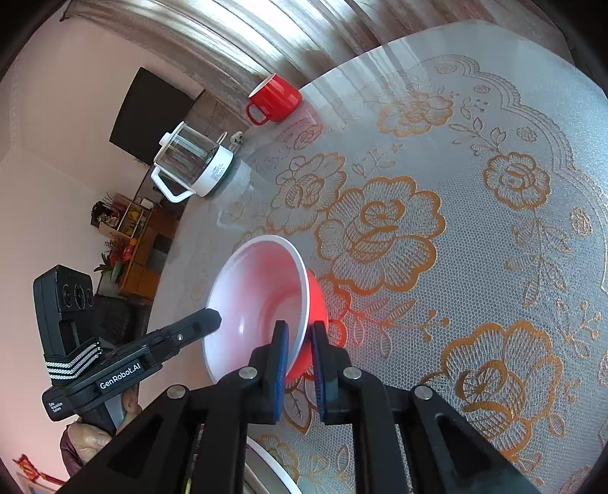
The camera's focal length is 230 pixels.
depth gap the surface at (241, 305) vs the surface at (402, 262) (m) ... 0.044
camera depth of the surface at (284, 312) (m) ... 0.175
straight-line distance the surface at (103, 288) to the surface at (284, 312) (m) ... 3.103
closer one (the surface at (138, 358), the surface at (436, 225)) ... surface at (138, 358)
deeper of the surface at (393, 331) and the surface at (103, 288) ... surface at (103, 288)
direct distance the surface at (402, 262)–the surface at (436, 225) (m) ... 0.036
